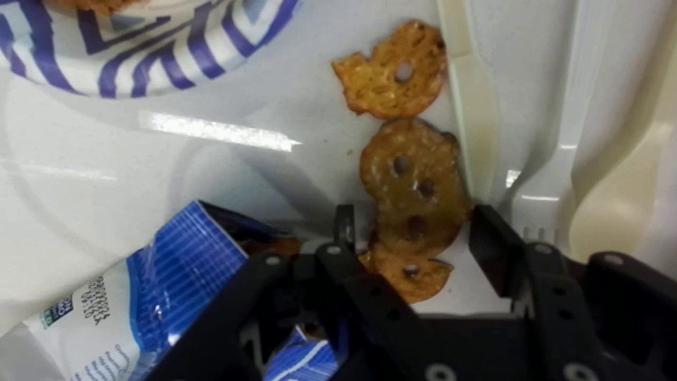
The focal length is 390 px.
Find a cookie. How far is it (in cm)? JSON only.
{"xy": [384, 94], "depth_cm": 14.9}
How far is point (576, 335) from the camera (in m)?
0.081
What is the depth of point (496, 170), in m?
0.162
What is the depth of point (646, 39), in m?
0.143
